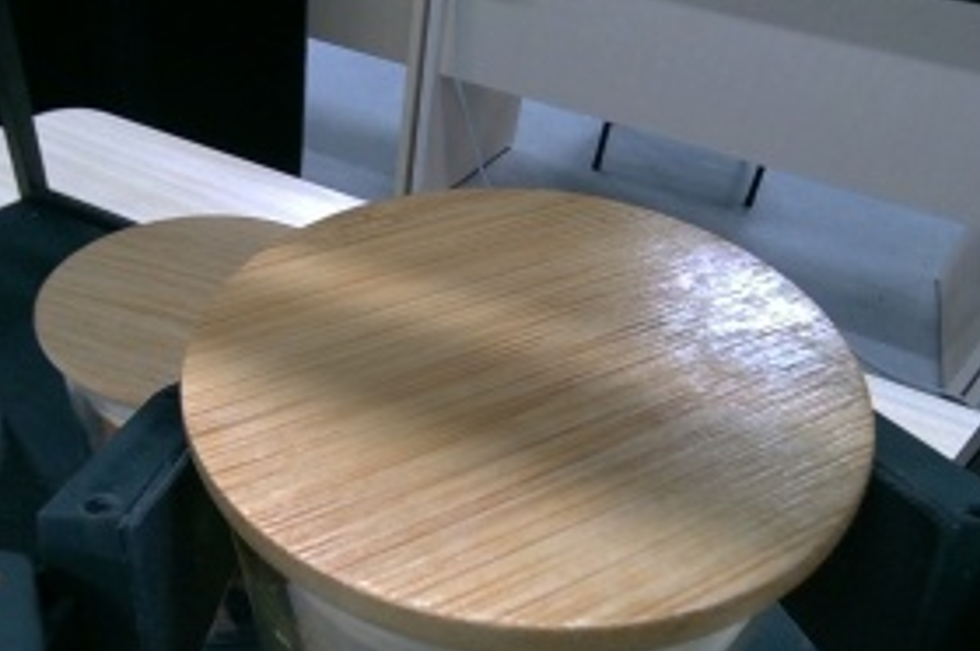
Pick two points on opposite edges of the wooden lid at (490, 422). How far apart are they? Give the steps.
Real size ≈ 5.4 cm
Opposite edges: (185, 409), (874, 439)
Apparent size = √((874 − 185)² + (439 − 409)²) = 690 px
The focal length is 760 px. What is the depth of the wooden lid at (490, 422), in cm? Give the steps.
Depth = focal length × real size / apparent size = 760 × 5.4 / 690 = 5.9 cm
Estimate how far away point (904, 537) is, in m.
0.066
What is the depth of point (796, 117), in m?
1.331
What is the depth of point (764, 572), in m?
0.051
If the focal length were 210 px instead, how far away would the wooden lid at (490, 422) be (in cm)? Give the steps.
Depth = focal length × real size / apparent size = 210 × 5.4 / 690 = 1.6 cm
